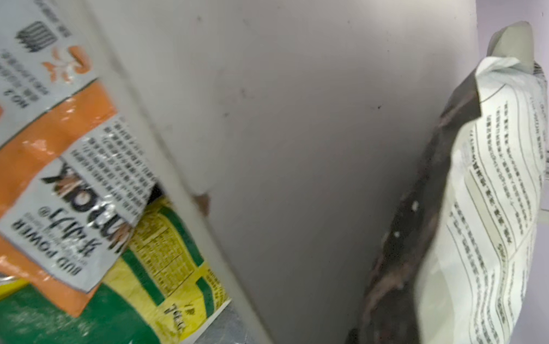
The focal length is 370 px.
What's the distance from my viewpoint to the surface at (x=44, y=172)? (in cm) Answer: 17.8 centimetres
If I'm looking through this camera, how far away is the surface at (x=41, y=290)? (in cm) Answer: 19.1 centimetres
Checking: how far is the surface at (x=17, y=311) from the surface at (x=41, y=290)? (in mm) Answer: 18 millimetres
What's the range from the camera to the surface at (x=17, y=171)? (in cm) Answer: 17.3 centimetres
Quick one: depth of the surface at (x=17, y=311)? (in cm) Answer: 20.0 centimetres
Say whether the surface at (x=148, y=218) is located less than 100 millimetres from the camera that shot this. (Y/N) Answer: N
